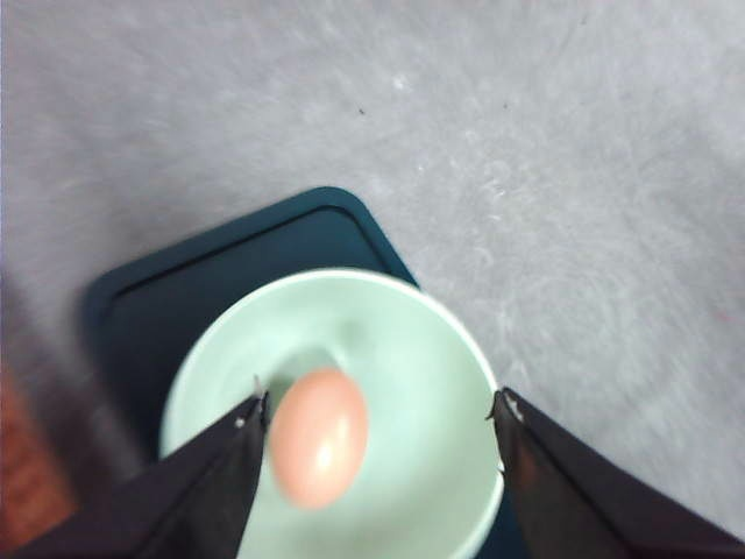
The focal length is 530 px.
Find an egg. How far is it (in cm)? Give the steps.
Position in the image: (319, 422)
Edge pixels: (318, 369), (318, 507)
Size in pixels = 507 - 369 = 138 px
Actual size: about 6.3 cm
Depth = focal length * actual size / size in pixels = 530 * 6.3 / 138 = 24.2 cm
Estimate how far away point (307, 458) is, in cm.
24.1
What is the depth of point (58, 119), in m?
0.305
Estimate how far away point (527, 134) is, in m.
0.384
